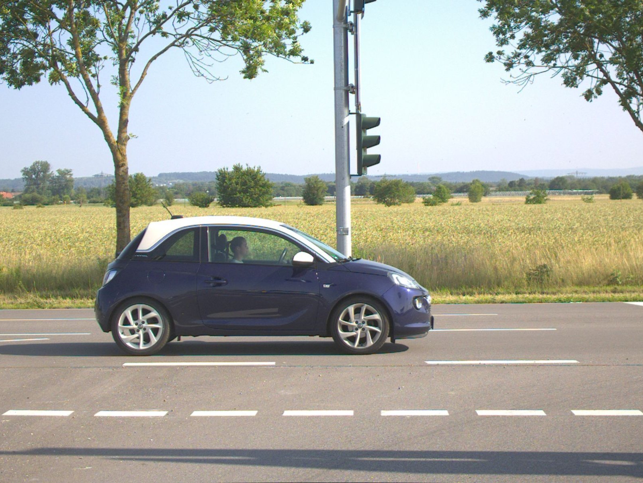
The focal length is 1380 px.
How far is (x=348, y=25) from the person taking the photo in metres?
25.6

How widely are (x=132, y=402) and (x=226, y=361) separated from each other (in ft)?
10.6

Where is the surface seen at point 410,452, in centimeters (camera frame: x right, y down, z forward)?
(55, 130, 855)

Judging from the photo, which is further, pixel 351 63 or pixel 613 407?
pixel 351 63

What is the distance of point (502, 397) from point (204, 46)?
22494mm

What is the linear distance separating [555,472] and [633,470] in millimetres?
457

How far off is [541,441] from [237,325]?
6018 mm

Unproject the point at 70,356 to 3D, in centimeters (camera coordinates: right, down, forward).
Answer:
(-264, 121, 1450)

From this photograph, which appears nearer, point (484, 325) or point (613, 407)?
point (613, 407)

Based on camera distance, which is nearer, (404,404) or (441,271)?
(404,404)

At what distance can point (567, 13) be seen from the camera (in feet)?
106

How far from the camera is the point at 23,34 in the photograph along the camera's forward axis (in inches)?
1381

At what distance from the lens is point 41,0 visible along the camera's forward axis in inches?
1291

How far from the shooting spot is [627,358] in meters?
14.3

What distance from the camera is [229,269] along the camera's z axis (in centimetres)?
1458

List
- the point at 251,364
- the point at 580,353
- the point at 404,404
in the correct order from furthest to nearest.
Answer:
the point at 580,353 > the point at 251,364 > the point at 404,404

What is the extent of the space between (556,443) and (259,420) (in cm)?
223

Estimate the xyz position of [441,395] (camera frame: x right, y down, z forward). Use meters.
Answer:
(0.98, 1.24, 11.21)

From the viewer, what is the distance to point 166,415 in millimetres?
10169

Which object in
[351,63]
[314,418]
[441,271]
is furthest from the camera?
[441,271]

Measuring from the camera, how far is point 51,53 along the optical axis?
37.5 meters

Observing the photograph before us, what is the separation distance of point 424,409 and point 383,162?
15490 mm

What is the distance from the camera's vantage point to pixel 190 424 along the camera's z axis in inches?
382
